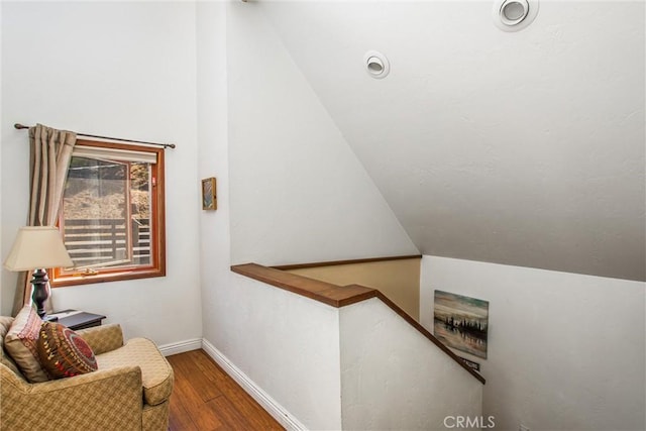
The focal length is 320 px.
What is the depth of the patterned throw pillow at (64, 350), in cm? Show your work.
Endpoints: (37, 351), (93, 351)
Physical size: about 27.0 cm
Size in pixels = 93 - 37 = 56 px
Depth = focal length * physical size / size in pixels = 320 * 27.0 / 56 = 154.3 cm
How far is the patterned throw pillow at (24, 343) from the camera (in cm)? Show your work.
Endpoints: (26, 304), (32, 382)
Physical size: about 37.0 cm
Size in pixels = sqrt((32 - 26)^2 + (382 - 304)^2) = 78 px
Depth = focal length * physical size / size in pixels = 320 * 37.0 / 78 = 151.8 cm
